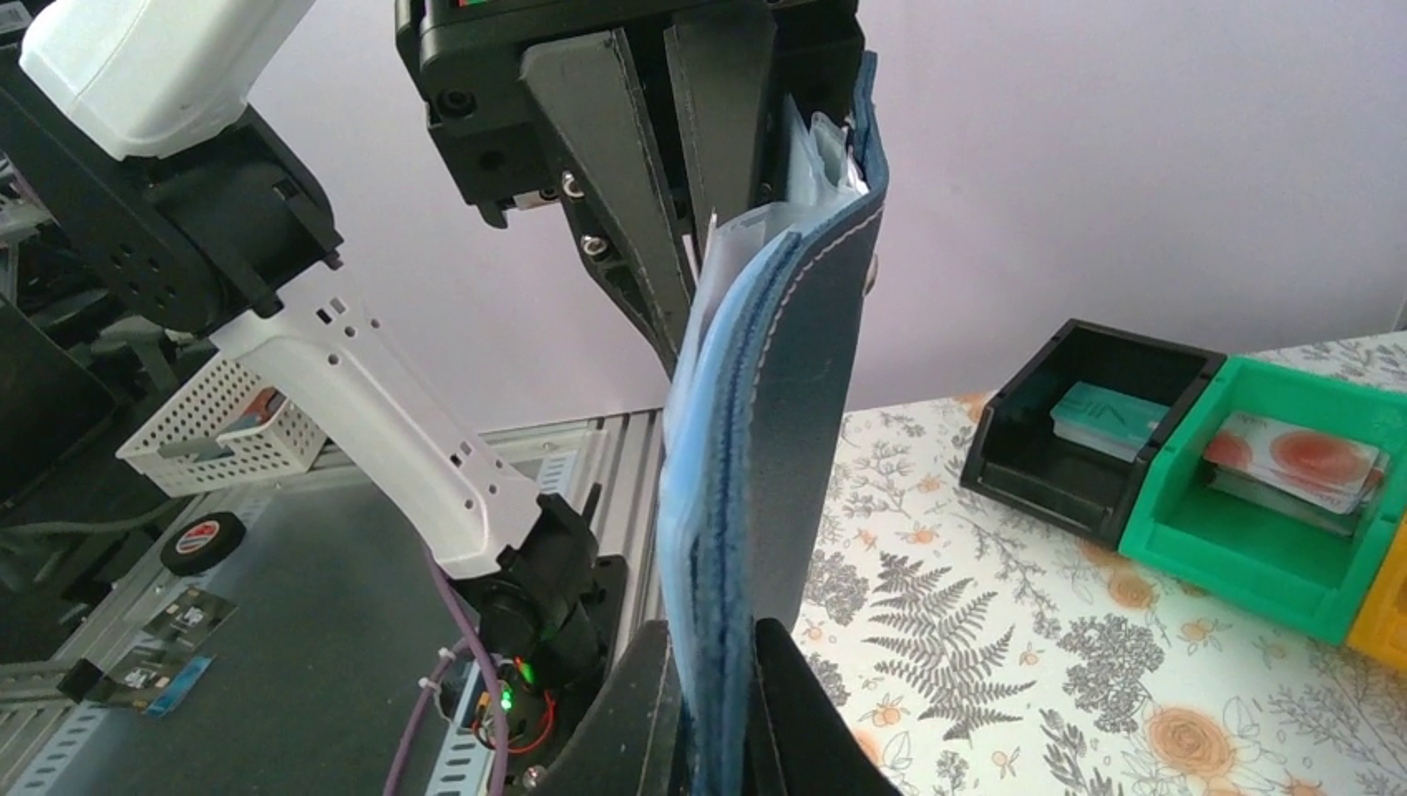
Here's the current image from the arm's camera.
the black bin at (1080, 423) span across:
5 inches
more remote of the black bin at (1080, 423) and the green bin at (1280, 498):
the black bin
